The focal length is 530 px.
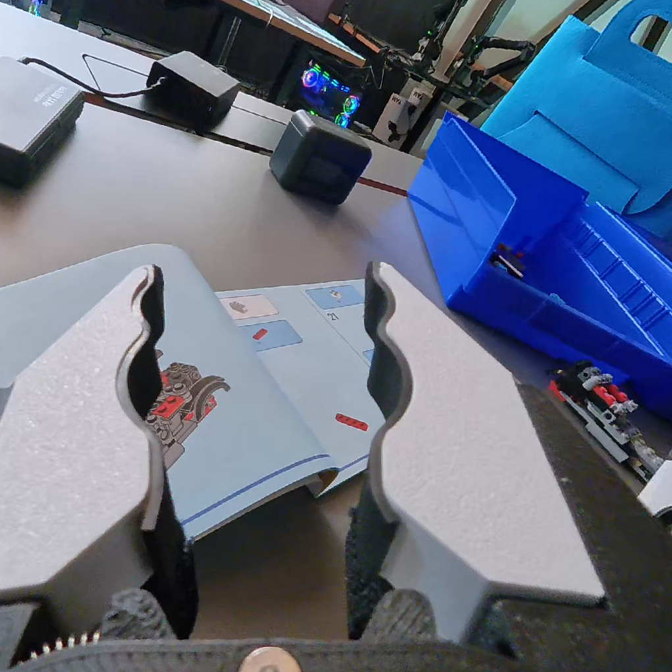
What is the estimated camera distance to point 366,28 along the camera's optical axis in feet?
14.083

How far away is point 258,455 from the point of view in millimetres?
188

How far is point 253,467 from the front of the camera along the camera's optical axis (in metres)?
0.184

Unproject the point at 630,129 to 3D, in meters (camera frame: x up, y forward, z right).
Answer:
(0.262, 0.726, 0.364)

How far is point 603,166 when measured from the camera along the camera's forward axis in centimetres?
74.9

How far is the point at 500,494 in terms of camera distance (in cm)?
7.7

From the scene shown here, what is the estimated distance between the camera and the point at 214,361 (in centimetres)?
20.7

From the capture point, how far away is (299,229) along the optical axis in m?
0.425

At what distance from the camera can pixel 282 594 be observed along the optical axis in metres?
0.185

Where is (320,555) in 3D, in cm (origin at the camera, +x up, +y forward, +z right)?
(-8.5, 20.7, -0.8)

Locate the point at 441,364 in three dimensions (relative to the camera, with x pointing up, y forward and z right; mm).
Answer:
(-5, 100, 18)

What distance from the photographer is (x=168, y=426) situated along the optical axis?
0.601ft
